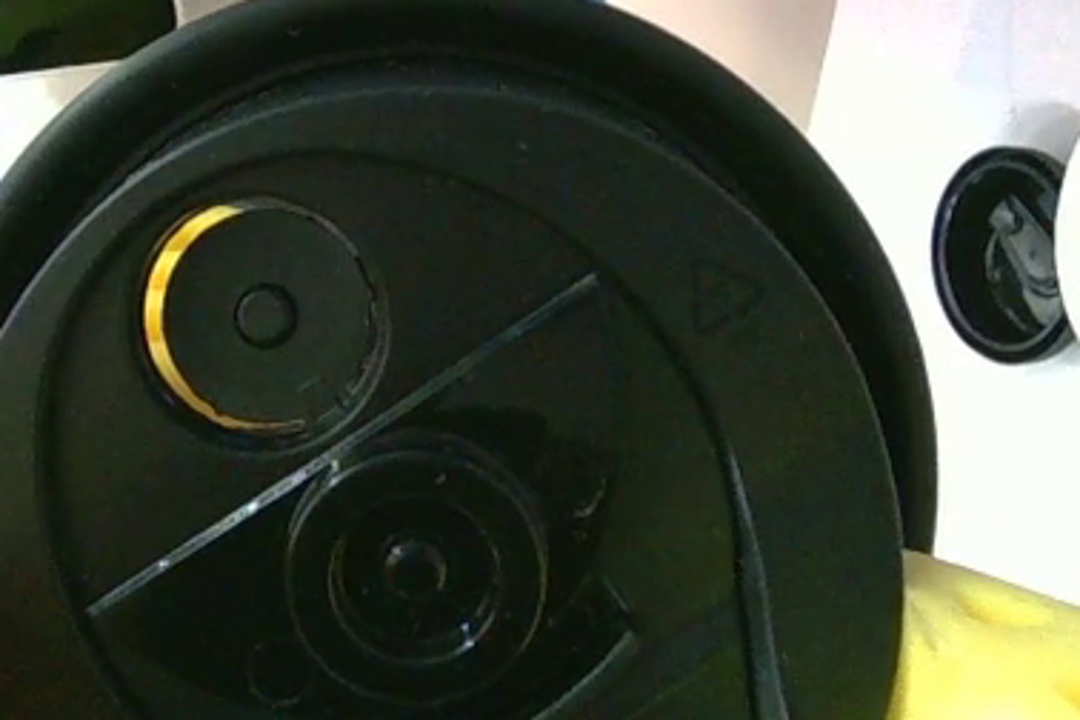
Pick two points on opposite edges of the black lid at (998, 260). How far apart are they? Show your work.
Actual size ≈ 8.8 cm
Edge pixels: (993, 150), (1004, 361)
Apparent size = √((1004 − 993)² + (361 − 150)²) = 211 px
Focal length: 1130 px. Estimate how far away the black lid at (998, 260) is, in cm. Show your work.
Depth = focal length × actual size / apparent size = 1130 × 8.8 / 211 = 47.1 cm
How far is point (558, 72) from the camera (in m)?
0.09
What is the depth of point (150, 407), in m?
0.09
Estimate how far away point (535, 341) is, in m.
0.08
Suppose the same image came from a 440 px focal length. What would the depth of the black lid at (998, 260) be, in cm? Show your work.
Depth = focal length × actual size / apparent size = 440 × 8.8 / 211 = 18.4 cm
